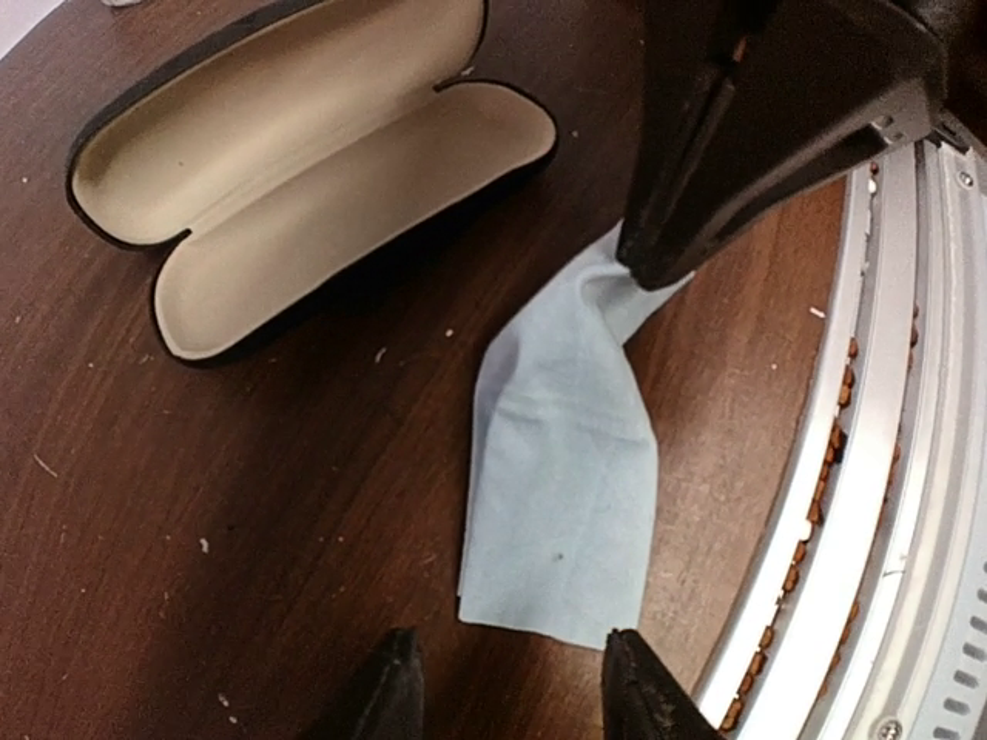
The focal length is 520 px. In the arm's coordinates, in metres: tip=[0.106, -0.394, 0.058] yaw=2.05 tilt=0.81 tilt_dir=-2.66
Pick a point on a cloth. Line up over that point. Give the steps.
Cloth: at (563, 477)
Spot straight below the gripper: (512, 634)
Error right in the picture ~ 0.014 m
Error up in the picture ~ 0.045 m
Picture right, in the arm's axes = (cos(yaw), sin(yaw)) = (cos(2.05), sin(2.05)) = (-0.461, 0.887)
Picture up, in the arm's axes = (-sin(yaw), cos(yaw)) = (-0.887, -0.461)
Move = error right * picture right + error up * picture up = 0.014 * (-0.461, 0.887) + 0.045 * (-0.887, -0.461) = (-0.046, -0.008) m
Target = tip + move = (0.106, -0.394) + (-0.046, -0.008) = (0.060, -0.402) m
Distance to move = sqrt((-0.046)**2 + (-0.008)**2) = 0.047 m
Lined up before the move (within 0.02 m)? 0.047 >= 0.02, so no
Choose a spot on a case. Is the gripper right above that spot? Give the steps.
Case: at (313, 130)
Spot straight below the gripper: (512, 634)
Error right in the picture ~ -0.075 m
Error up in the picture ~ 0.164 m
Picture right, in the arm's axes = (cos(yaw), sin(yaw)) = (cos(2.05), sin(2.05)) = (-0.461, 0.887)
Picture up, in the arm's axes = (-sin(yaw), cos(yaw)) = (-0.887, -0.461)
Move = error right * picture right + error up * picture up = -0.075 * (-0.461, 0.887) + 0.164 * (-0.887, -0.461) = (-0.111, -0.142) m
Target = tip + move = (0.106, -0.394) + (-0.111, -0.142) = (-0.005, -0.536) m
Distance to move = sqrt((-0.111)**2 + (-0.142)**2) = 0.180 m
Lined up (within 0.02 m)? 0.180 >= 0.02, so no
